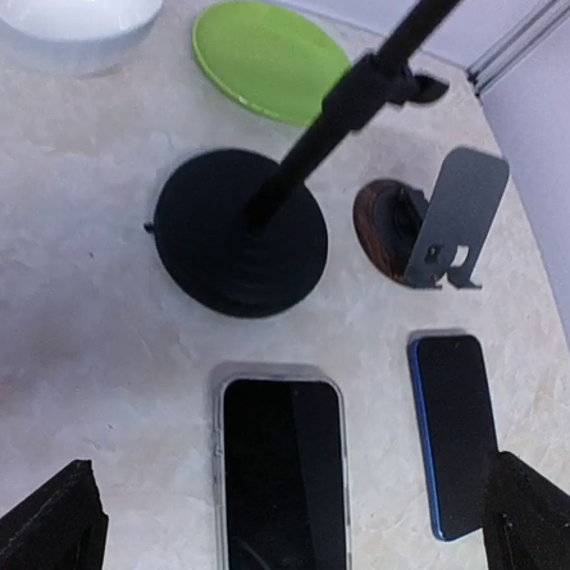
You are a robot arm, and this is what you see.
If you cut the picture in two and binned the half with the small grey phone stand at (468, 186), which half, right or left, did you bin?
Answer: right
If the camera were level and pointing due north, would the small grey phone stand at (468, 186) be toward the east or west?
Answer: east
